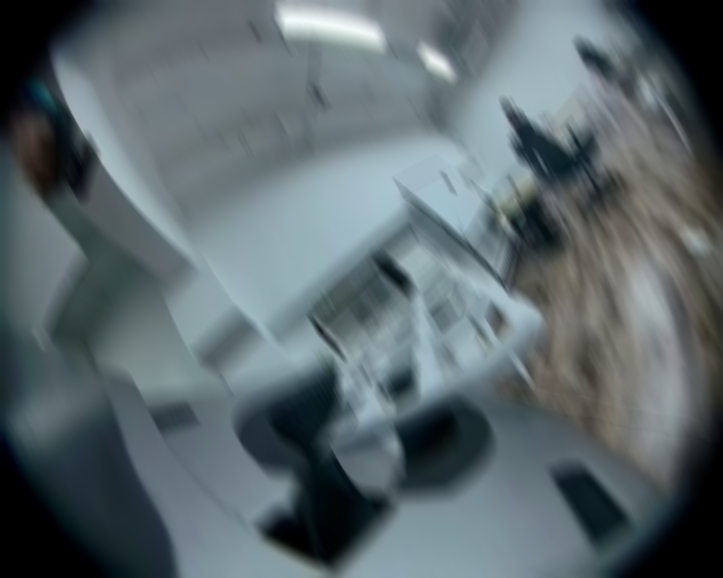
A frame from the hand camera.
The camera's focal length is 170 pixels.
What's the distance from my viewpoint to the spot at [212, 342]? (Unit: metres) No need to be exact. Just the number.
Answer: 0.7
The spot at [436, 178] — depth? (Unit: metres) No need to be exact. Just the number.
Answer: 1.7
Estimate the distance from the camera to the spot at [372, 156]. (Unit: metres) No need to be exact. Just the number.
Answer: 1.9
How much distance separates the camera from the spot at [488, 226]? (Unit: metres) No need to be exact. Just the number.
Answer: 2.0
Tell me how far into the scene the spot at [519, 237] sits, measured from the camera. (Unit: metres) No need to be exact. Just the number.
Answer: 2.0
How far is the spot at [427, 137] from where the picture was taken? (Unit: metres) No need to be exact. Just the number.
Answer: 2.6
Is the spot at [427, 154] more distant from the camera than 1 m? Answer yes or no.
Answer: Yes.
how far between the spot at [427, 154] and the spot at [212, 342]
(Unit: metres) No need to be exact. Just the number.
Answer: 3.4
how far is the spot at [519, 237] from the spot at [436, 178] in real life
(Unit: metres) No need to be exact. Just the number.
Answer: 1.7
